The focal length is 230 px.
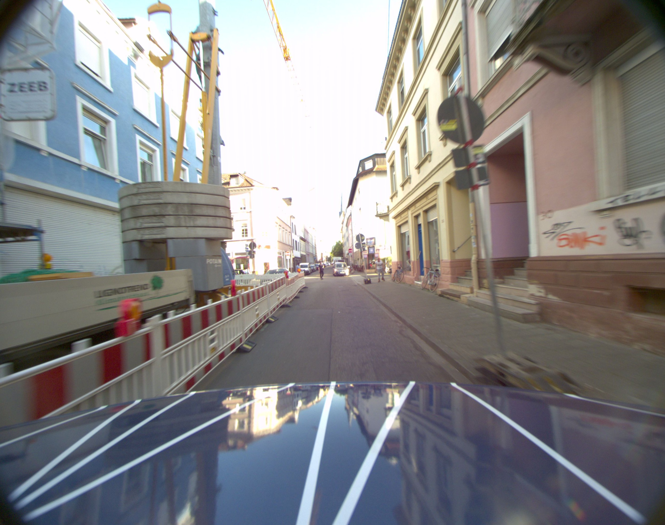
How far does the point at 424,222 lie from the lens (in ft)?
33.3

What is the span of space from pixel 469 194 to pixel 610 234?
2.53 m

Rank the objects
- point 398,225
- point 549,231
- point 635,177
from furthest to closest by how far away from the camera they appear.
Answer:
point 398,225
point 549,231
point 635,177

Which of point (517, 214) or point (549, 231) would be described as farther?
point (517, 214)

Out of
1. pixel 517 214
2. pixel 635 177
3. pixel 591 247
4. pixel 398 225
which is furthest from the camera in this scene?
pixel 398 225

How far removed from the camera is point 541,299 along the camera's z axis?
440 centimetres

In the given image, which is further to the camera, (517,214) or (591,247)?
(517,214)

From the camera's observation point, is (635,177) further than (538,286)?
No

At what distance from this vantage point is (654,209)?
277 centimetres

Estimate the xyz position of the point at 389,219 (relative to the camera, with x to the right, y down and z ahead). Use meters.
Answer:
(3.87, -3.19, 16.23)

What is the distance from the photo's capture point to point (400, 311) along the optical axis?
23.6 feet

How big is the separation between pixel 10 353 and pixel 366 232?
99.4 feet

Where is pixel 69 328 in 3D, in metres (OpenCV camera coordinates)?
(-2.64, 0.63, 2.33)

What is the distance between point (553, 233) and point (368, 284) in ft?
37.4

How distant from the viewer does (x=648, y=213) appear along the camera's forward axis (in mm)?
2867

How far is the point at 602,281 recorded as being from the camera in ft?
11.1

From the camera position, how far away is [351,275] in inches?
1125

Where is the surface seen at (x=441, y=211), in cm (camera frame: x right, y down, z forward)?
(385, -191, 832)

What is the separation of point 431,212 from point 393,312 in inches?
193

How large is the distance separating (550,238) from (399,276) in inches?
367

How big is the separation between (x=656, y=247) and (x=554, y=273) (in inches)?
51.2

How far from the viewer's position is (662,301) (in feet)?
9.08

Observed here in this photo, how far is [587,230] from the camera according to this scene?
3589 mm
